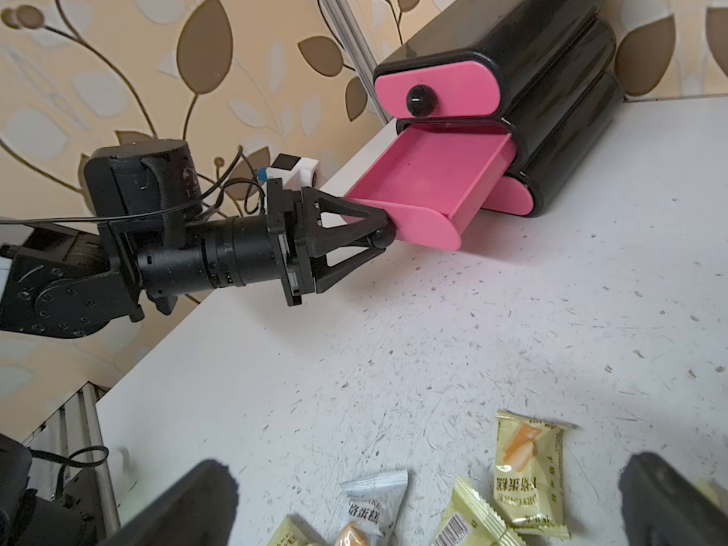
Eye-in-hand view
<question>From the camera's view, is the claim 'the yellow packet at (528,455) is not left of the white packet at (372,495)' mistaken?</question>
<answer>no</answer>
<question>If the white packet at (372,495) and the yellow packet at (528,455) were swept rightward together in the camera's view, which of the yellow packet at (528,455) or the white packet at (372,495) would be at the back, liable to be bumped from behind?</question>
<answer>the white packet</answer>
